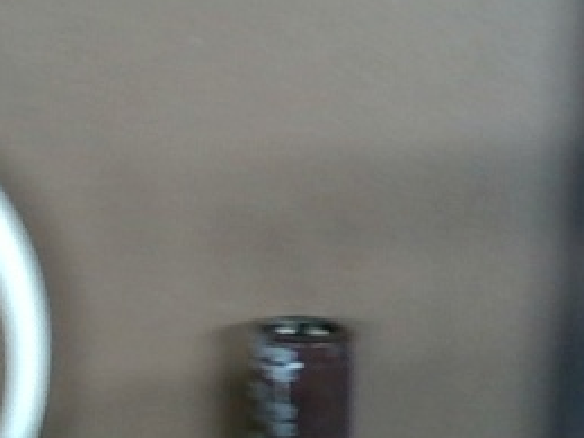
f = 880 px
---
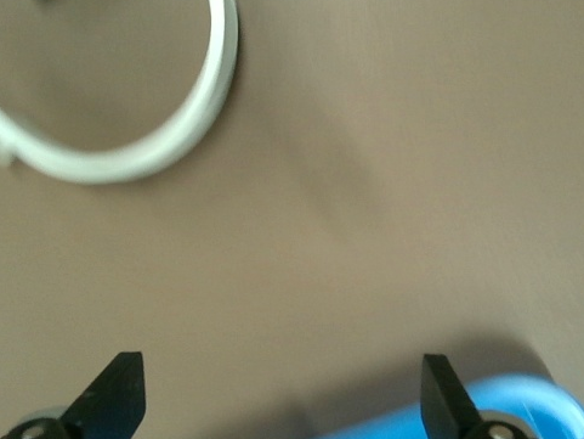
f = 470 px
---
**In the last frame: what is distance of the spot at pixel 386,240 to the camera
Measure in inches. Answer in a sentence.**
The distance from the camera to the spot at pixel 386,240 comes out to 10.2 inches.

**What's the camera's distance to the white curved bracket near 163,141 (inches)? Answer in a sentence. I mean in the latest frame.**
The depth of the white curved bracket near 163,141 is 9.9 inches.

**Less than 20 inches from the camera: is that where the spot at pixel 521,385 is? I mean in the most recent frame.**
yes

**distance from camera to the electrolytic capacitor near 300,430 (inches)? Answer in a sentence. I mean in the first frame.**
The electrolytic capacitor near 300,430 sits 9.8 inches from the camera.

